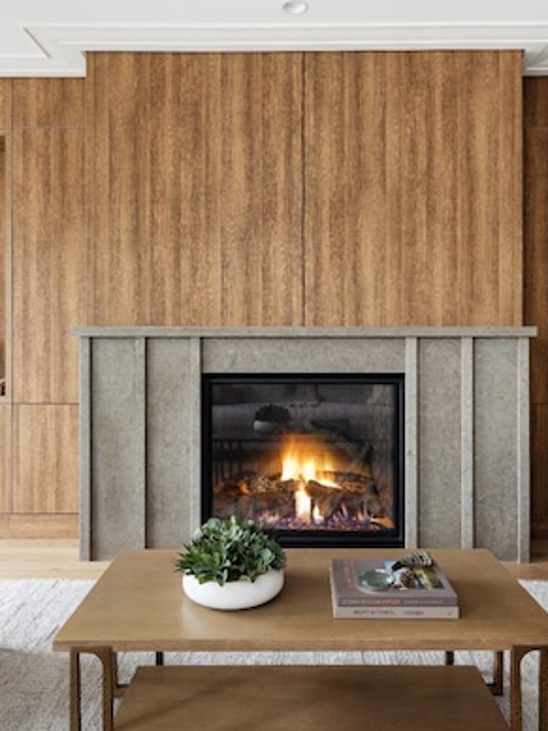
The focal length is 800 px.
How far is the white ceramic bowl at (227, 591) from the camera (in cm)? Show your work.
Endpoints: (181, 588), (284, 583)
Real size ~ 24.1 cm
Apparent size = sqrt((284 - 181)**2 + (588 - 583)**2) = 103 px
Depth = focal length * real size / apparent size = 800 * 24.1 / 103 = 187.2 cm
